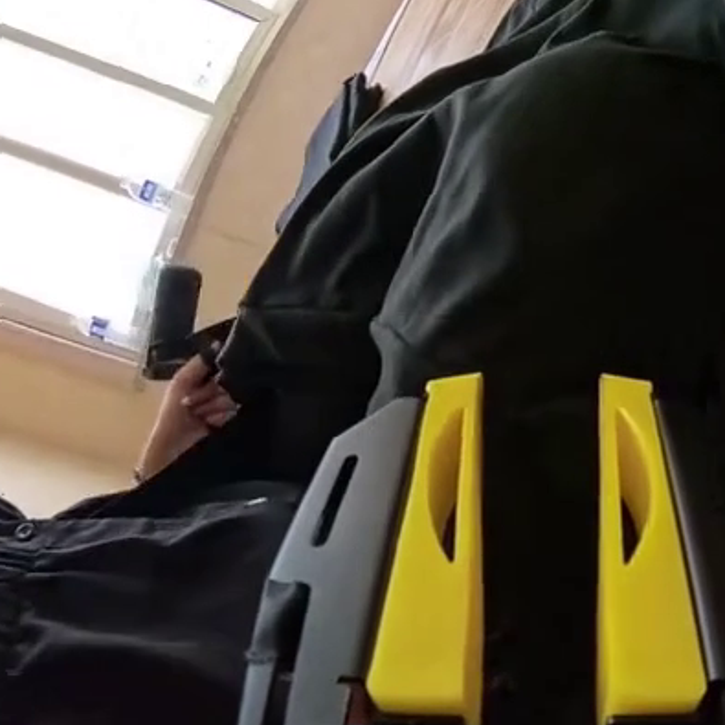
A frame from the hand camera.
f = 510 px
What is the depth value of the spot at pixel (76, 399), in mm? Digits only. 1762
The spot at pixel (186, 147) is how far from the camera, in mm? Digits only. 1955
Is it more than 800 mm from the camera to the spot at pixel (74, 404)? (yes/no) Yes
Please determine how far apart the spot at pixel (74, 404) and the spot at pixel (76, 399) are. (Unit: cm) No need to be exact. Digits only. 2
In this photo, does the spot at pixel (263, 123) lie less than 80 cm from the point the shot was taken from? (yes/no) No
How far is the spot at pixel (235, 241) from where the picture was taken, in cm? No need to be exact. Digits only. 187
